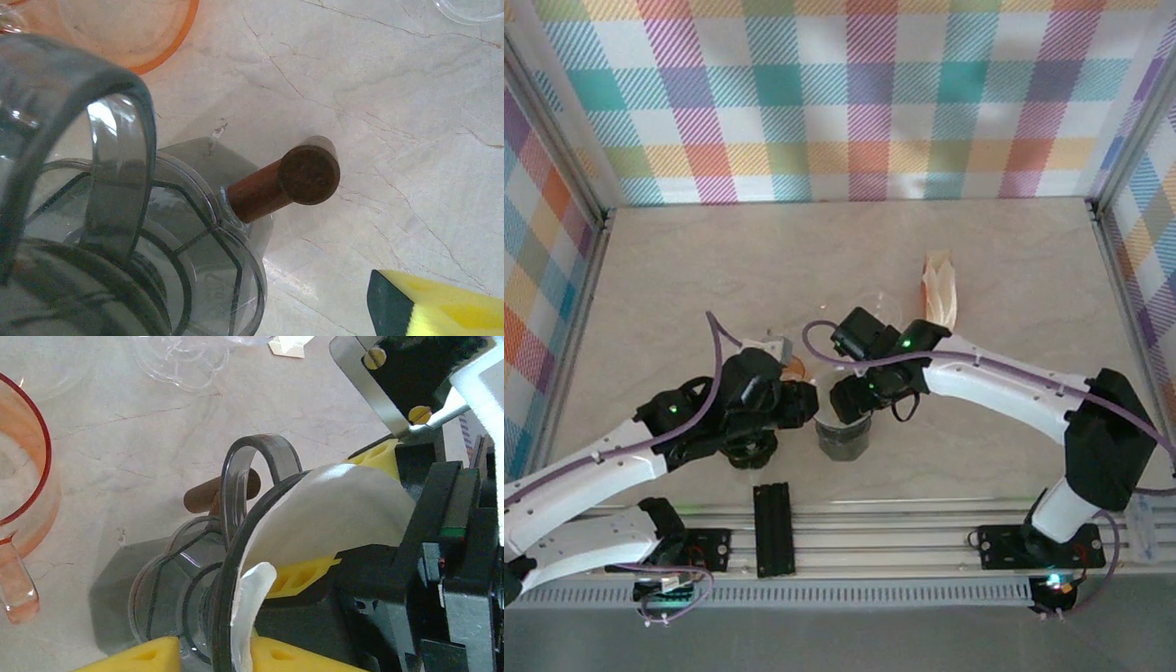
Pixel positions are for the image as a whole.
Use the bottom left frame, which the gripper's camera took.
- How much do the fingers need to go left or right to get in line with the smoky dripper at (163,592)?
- left: 22 millimetres
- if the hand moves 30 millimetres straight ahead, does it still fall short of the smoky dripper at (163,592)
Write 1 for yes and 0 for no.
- 1
